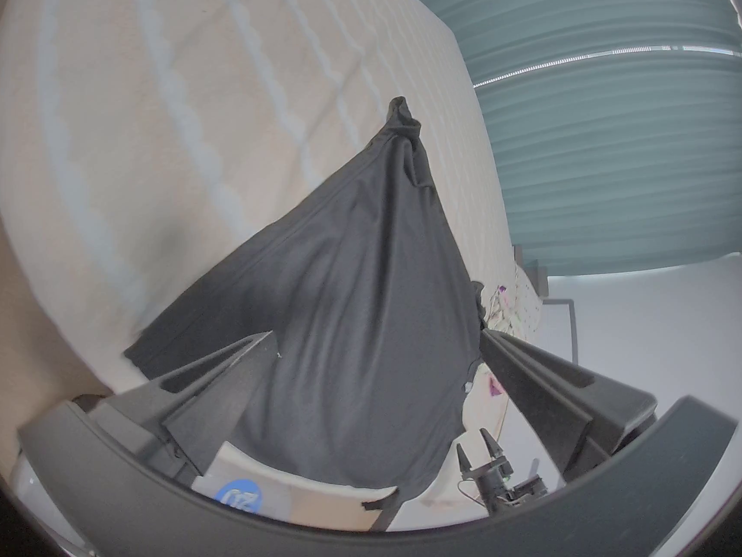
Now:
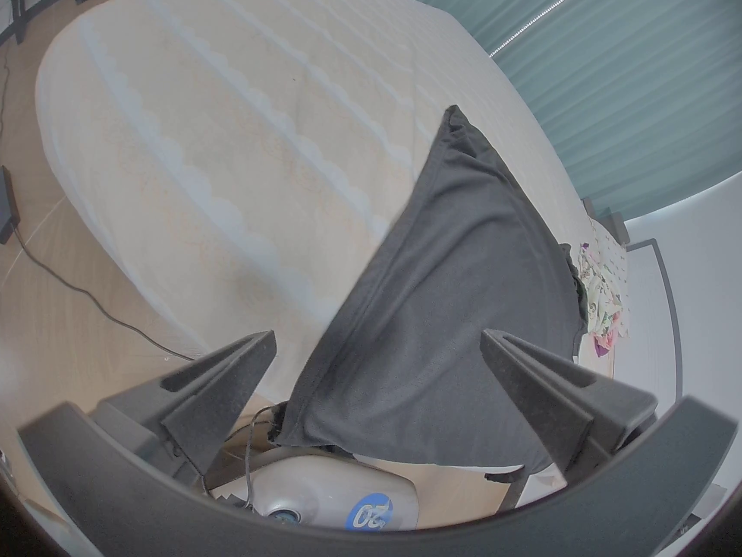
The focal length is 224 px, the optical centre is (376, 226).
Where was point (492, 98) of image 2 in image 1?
[454, 119]
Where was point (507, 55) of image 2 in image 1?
[490, 92]
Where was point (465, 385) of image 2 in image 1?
[294, 412]
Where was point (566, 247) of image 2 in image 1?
[479, 285]
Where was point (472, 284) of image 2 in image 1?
[333, 299]
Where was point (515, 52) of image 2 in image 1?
[498, 90]
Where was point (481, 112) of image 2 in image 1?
[432, 125]
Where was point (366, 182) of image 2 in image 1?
[226, 141]
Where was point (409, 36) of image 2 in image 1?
[387, 24]
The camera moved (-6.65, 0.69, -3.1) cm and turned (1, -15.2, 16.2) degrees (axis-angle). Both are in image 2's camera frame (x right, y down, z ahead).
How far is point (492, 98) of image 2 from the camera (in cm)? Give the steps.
Match in image 1: (454, 119)
Lens distortion: too large to triangulate
Depth by eye: about 55.0 cm
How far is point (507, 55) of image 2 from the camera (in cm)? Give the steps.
Match in image 1: (490, 92)
Lens distortion: too large to triangulate
Depth by eye: about 109.6 cm
